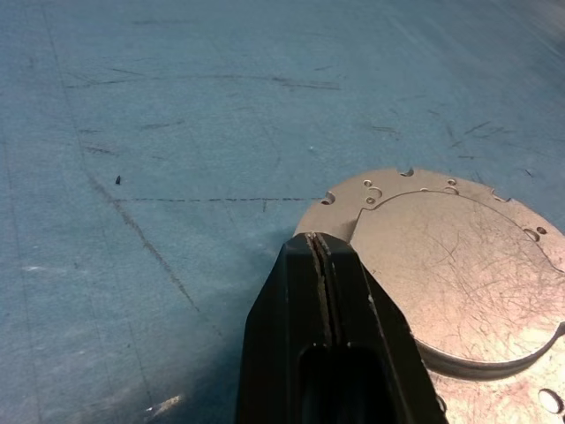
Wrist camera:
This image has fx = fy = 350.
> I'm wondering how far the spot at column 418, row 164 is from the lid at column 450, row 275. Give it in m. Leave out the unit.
0.120
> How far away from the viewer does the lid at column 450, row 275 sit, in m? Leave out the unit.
0.100
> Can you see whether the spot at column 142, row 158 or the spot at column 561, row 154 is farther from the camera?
spot at column 561, row 154
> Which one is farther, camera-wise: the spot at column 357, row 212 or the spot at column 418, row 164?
spot at column 418, row 164
